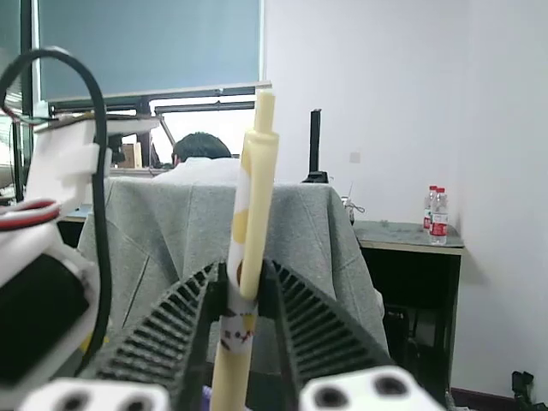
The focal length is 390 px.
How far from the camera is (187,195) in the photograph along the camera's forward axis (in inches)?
25.30

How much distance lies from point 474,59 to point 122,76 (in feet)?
6.549

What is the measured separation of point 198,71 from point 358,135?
1024 mm

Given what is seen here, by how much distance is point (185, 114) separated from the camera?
2.322 metres

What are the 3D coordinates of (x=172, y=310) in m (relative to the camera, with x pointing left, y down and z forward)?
(0.028, 0.027, 0.101)

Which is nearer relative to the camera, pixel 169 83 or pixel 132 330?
pixel 132 330

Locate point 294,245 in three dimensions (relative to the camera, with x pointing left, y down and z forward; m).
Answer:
(-0.021, 0.058, 0.568)

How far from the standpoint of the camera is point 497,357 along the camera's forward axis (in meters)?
1.432

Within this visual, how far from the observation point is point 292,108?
2.033 meters

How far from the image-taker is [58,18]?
258.9 cm

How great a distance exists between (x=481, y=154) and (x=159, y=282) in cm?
144.2

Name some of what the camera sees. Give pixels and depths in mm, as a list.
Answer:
- pale pen [248, 196]: 116 mm

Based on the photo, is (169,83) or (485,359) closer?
(485,359)

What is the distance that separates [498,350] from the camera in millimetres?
1423

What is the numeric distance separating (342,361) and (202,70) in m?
2.354

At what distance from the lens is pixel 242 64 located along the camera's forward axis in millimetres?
2147

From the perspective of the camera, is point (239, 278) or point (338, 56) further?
point (338, 56)

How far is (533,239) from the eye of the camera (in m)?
1.290
